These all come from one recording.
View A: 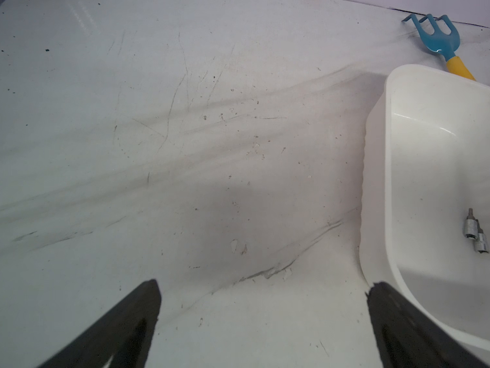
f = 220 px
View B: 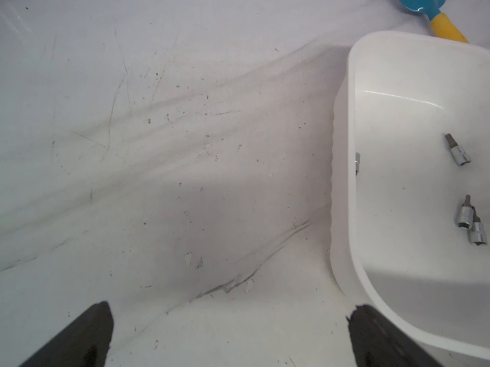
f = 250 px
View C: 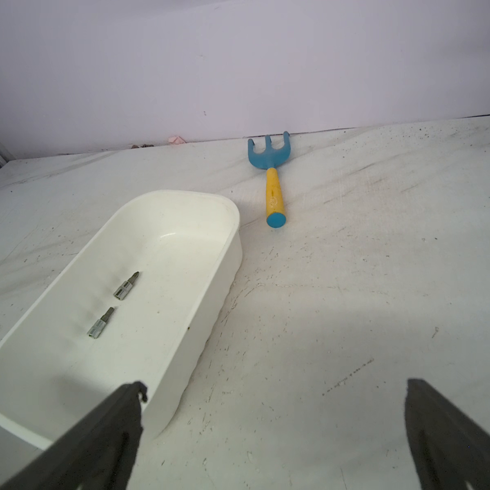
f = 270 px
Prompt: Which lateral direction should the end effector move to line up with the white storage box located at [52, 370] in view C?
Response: left

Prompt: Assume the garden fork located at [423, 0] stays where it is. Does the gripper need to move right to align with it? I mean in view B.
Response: yes

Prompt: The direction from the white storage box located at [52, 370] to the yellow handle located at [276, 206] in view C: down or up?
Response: up

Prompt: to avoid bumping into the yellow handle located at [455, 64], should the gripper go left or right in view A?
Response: left

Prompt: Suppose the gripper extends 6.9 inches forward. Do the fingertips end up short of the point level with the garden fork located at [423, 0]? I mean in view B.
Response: yes

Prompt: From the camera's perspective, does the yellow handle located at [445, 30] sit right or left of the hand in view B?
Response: right

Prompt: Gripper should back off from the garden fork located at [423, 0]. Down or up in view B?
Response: down

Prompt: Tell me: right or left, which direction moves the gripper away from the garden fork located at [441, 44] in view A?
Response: left

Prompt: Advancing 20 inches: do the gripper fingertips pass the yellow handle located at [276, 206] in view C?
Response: yes

